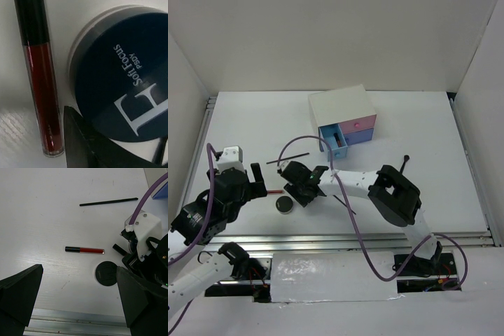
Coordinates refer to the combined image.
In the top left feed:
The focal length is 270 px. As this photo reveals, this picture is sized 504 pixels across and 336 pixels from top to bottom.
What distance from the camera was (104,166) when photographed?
0.231 ft

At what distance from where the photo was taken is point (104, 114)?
0.13m

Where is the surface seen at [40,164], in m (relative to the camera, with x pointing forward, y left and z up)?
(0.165, 0.027, -0.049)

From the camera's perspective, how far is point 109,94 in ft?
0.41

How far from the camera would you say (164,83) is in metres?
0.13

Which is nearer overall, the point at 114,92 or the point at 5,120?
the point at 114,92

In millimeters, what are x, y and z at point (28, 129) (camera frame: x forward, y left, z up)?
(154, 32, -26)

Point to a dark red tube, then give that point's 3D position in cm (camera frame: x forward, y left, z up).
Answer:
[37, 52], at (12.5, 2.2, 1.5)

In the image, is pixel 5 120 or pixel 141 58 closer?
pixel 141 58

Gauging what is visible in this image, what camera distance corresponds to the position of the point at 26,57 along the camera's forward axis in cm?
12.8

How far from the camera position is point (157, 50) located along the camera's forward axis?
12.2 centimetres

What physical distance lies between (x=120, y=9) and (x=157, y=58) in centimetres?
3.1

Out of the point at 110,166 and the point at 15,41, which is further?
the point at 15,41

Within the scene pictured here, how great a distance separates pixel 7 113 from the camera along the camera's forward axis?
147 millimetres

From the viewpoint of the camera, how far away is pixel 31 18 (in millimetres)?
118

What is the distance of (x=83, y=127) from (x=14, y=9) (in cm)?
6.5

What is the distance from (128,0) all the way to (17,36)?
0.06m
